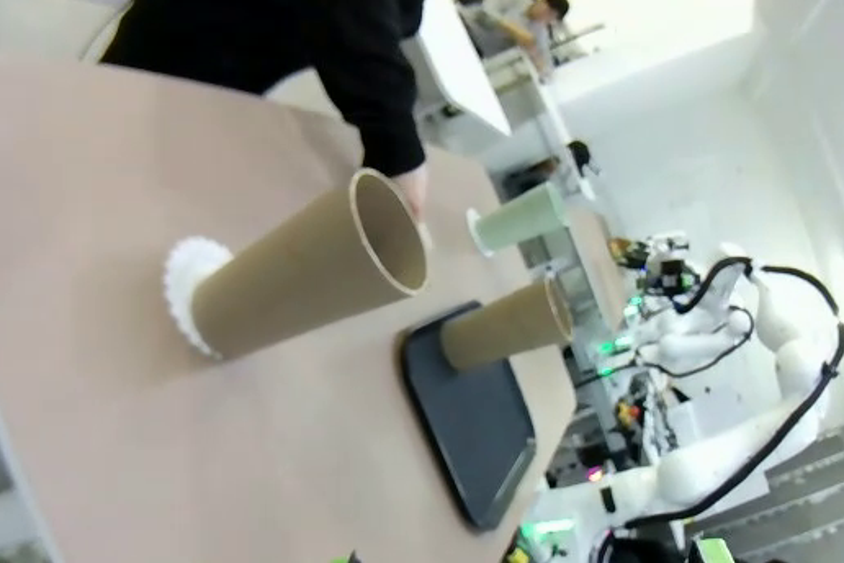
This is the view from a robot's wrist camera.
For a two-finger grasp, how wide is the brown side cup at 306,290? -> The brown side cup at 306,290 measures 2.9 inches across.
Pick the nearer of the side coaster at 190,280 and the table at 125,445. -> For the side coaster at 190,280 versus the table at 125,445, closer to the camera is the table.
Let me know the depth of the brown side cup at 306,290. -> The brown side cup at 306,290 lies at roughly 14.0 inches from the camera.
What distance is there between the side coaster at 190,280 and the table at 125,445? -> Going straight from the side coaster at 190,280 to the table at 125,445 covers 5.6 inches.
